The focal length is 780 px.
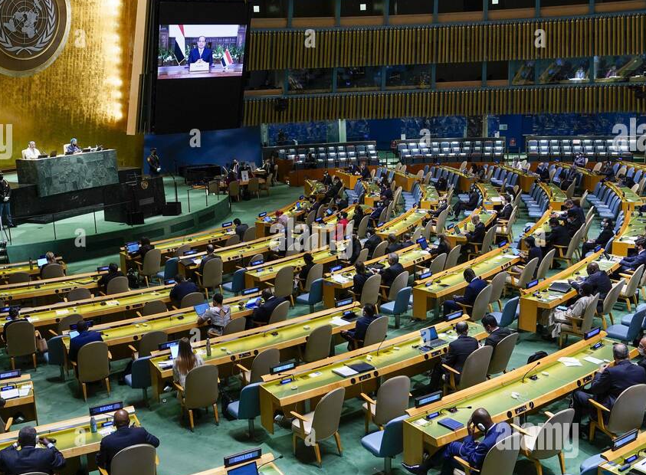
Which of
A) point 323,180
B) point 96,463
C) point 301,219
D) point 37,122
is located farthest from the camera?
point 323,180

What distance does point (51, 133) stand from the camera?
977 inches

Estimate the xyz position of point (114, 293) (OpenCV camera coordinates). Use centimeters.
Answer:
(-362, 97, 1341)

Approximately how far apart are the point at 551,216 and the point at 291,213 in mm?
6568

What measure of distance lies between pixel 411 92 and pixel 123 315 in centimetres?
2064

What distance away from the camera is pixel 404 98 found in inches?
1207

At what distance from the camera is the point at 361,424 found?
9.24 metres

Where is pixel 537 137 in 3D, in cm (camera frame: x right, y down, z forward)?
(850, -395, 3115)

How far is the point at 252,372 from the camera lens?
9280 millimetres

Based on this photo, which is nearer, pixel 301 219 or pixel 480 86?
pixel 301 219

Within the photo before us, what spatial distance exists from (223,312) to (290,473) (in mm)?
3403

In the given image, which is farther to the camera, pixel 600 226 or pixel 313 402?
pixel 600 226

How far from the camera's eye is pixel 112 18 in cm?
2619

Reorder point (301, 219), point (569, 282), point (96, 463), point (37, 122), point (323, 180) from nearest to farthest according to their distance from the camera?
point (96, 463) → point (569, 282) → point (301, 219) → point (37, 122) → point (323, 180)

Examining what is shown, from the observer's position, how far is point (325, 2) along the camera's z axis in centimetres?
3018

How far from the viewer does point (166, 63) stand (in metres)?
22.8

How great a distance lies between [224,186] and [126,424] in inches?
767

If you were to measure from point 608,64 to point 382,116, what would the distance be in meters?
8.49

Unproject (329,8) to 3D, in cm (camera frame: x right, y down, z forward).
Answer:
(26, -877, 3018)

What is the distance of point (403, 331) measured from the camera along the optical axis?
12.6 metres

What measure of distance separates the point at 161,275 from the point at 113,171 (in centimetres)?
691

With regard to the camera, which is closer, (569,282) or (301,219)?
(569,282)

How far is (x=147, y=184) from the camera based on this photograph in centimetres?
2094
